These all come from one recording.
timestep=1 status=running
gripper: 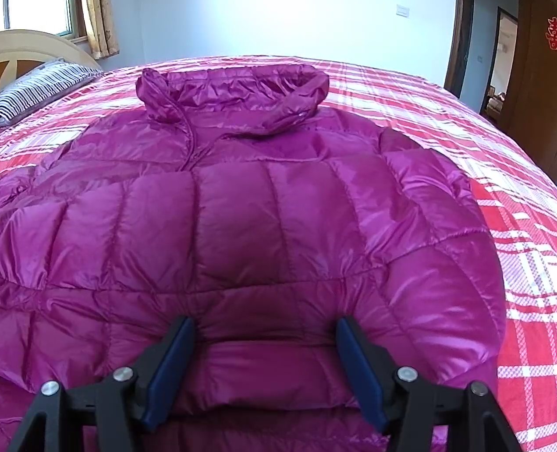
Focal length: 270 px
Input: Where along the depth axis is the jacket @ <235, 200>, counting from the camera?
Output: ~14.1 cm.
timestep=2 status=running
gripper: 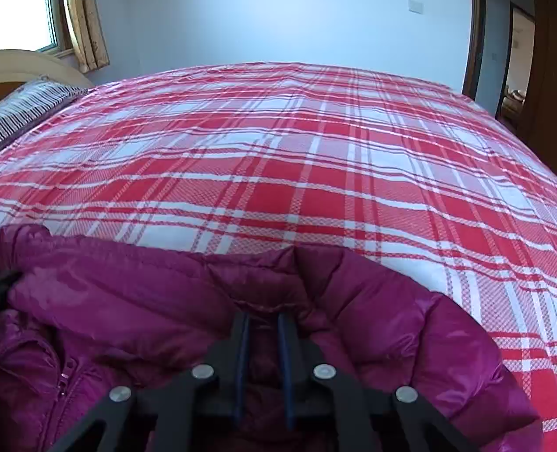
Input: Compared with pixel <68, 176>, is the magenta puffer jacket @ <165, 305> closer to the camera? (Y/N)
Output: Y.
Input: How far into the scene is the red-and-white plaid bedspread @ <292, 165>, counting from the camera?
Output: ~23.4 cm.
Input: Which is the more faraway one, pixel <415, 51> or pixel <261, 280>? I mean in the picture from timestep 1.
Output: Pixel <415, 51>.
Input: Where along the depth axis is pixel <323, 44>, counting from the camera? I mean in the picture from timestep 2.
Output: ~141.6 cm.
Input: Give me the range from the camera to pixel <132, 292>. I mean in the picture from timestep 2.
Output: ~10.9 cm.
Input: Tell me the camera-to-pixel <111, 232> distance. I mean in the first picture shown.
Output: ~12.0 cm.
